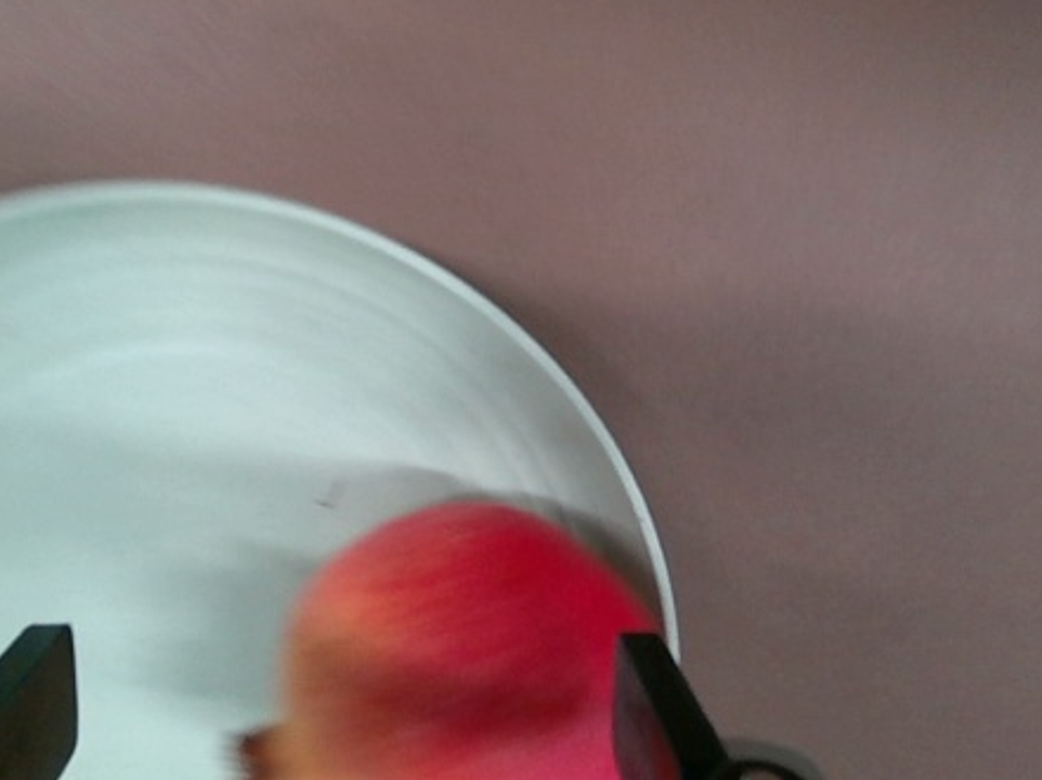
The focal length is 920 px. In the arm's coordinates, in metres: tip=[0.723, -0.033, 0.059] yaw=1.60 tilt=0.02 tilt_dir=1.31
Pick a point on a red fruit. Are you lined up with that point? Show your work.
Red fruit: pixel (450, 646)
Where the gripper would land: (353, 640)
Gap right in the image ≈ 0.017 m
Gap up in the image ≈ 0.000 m
Image right, in the arm's axes = (cos(yaw), sin(yaw)) = (cos(1.60), sin(1.60)) = (-0.029, 1.000)
Image up, in the arm's axes = (-sin(yaw), cos(yaw)) = (-1.000, -0.029)
Move = gap right * image right + gap up * image up = 0.017 * (-0.029, 1.000) + 0.000 * (-1.000, -0.029) = (0.000, 0.017) m
New position = tip + move = (0.723, -0.033) + (0.000, 0.017) = (0.723, -0.016) m
Distance to move = sqrt(0.000^2 + 0.017^2) = 0.017 m
Lined up (within 0.02 m)? 0.017 < 0.02, so yes
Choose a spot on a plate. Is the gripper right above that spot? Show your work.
Plate: pixel (105, 410)
Where the gripper would land: (353, 640)
Gap right in the image ≈ -0.058 m
Gap up in the image ≈ 0.034 m
Image right, in the arm's axes = (cos(yaw), sin(yaw)) = (cos(1.60), sin(1.60)) = (-0.029, 1.000)
Image up, in the arm's axes = (-sin(yaw), cos(yaw)) = (-1.000, -0.029)
Move = gap right * image right + gap up * image up = -0.058 * (-0.029, 1.000) + 0.034 * (-1.000, -0.029) = (-0.032, -0.059) m
New position = tip + move = (0.723, -0.033) + (-0.032, -0.059) = (0.691, -0.092) m
Distance to move = sqrt((-0.032)^2 + (-0.059)^2) = 0.067 m
Lined up (within 0.02 m)? 0.067 >= 0.02, so no
